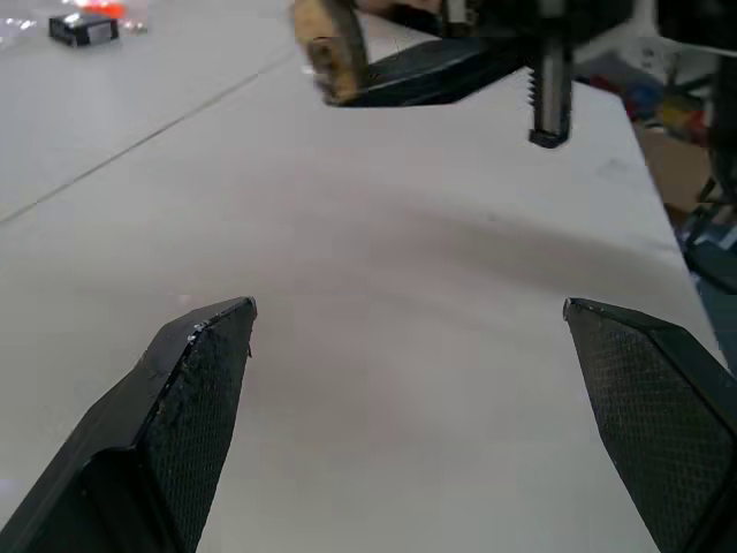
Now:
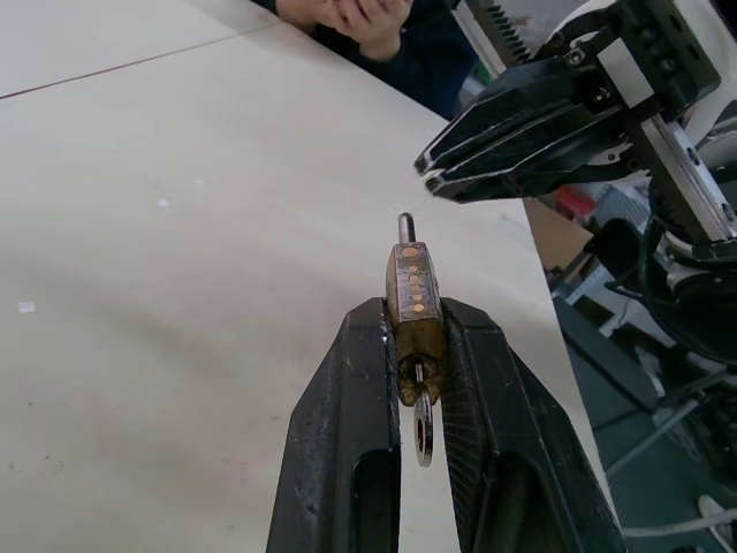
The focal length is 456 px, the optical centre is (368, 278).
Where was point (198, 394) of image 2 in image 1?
[313, 336]
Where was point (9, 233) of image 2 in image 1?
[161, 225]
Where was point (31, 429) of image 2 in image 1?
hidden
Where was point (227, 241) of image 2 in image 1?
[328, 211]
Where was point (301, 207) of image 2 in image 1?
[394, 173]
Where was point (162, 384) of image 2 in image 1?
[284, 329]
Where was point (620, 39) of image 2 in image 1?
out of view
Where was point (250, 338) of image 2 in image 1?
[354, 289]
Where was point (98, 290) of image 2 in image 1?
[228, 261]
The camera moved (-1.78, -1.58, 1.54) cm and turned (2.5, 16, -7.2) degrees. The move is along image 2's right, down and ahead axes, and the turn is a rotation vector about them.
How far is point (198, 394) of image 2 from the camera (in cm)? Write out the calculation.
Match in image 1: (313, 336)
Lens distortion: small
Corrected for the turn = (313, 336) rotated by (-2.5, -16, 7.2) degrees = (166, 345)
Shift in y = 345 - 394 = -49 px
Pixels from centre = 345 - 278 = 67 px
Depth = (focal length × move down - pixels from centre × move ahead) / shift = (456 × (-1.58) - 67 × 1.54) / (-49) = (-720.48 - 103.18) / (-49) = -823.66 / (-49) = 16.8 cm
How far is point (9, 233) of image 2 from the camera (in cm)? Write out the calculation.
Match in image 1: (161, 225)
Lens distortion: small
Corrected for the turn = (161, 225) rotated by (-2.5, -16, 7.2) degrees = (-8, 198)
Shift in y = 198 - 233 = -35 px
Pixels from centre = 198 - 278 = -80 px
Depth = (focal length × move down - pixels from centre × move ahead) / shift = (456 × (-1.58) - (-80) × 1.54) / (-35) = (-720.48 - (-123.2)) / (-35) = -597.28 / (-35) = 17.1 cm
